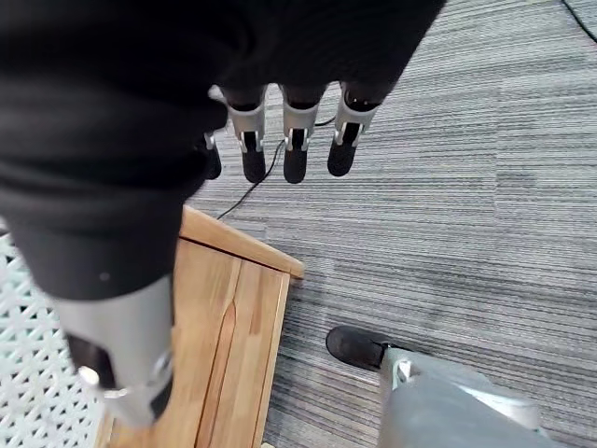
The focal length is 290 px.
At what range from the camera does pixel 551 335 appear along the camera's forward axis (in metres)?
0.490

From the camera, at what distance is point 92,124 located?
0.045 meters

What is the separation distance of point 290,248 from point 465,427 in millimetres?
568

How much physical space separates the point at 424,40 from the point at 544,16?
0.780 feet

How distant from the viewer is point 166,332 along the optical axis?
73mm

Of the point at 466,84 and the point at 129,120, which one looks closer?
the point at 129,120

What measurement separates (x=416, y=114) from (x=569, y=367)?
56.0 centimetres

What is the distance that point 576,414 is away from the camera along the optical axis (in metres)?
0.454

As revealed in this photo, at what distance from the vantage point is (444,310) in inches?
21.97

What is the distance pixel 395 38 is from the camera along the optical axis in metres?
0.067

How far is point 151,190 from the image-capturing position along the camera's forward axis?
54mm

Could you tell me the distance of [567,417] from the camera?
0.458 m

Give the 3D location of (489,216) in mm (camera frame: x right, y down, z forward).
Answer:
(381, -48, 567)

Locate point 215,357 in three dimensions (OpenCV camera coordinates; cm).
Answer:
(-10.3, 15.8, 39.5)

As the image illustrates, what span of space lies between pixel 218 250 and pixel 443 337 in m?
0.446

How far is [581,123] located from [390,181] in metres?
0.353

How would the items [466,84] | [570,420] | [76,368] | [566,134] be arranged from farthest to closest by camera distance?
[466,84]
[566,134]
[570,420]
[76,368]

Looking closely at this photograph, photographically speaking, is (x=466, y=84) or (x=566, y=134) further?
(x=466, y=84)

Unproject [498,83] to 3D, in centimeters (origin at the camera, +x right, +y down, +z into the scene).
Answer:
(43.6, -33.2, 61.8)

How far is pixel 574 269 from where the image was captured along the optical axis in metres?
0.498

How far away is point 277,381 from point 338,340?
0.192 metres

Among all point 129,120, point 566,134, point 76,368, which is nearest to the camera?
point 129,120

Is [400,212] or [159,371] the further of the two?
[400,212]
